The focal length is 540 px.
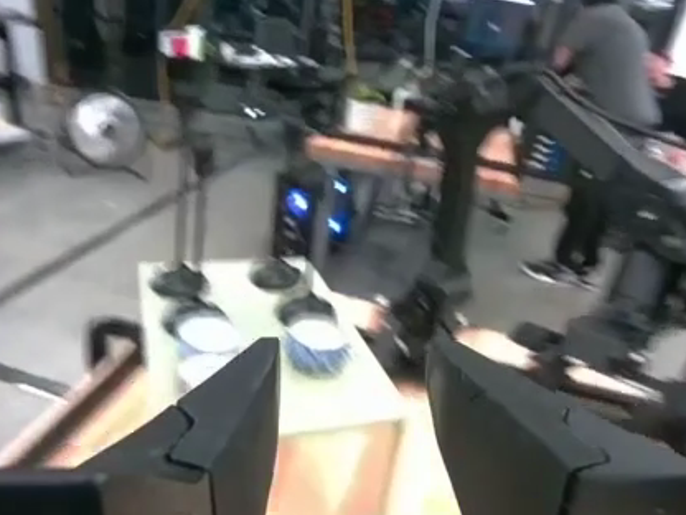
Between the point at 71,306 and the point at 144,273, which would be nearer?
the point at 144,273

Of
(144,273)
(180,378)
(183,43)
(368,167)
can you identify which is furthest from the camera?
(183,43)

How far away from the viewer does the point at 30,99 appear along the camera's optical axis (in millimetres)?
4608

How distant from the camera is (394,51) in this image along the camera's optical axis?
434.8 cm

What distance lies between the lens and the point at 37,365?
1900 millimetres

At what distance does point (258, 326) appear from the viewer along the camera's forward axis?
601 millimetres

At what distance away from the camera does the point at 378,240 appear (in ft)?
9.257

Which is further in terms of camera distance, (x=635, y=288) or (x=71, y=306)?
(x=71, y=306)

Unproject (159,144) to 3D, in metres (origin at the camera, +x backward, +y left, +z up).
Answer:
(-4.525, 1.588, 0.973)

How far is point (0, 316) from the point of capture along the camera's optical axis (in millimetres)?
2136

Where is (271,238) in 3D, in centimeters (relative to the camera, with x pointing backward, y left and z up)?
(-314.7, 42.9, 11.1)

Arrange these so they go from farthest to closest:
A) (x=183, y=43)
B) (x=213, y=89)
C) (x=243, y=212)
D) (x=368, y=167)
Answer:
(x=213, y=89)
(x=183, y=43)
(x=243, y=212)
(x=368, y=167)

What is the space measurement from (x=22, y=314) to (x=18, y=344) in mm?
212

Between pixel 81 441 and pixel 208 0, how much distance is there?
15.336ft

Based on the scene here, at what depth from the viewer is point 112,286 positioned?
8.077 ft

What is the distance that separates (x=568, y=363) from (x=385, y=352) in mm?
287

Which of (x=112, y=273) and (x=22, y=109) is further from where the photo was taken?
(x=22, y=109)

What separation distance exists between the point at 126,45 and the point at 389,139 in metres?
3.780

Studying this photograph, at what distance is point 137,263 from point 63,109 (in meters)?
2.714

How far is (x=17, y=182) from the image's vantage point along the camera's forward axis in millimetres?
3436

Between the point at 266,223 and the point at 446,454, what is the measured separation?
334.2cm

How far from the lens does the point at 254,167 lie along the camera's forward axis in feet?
14.296

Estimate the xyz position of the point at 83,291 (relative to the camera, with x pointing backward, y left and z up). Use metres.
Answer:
(-2.396, 1.208, -0.156)
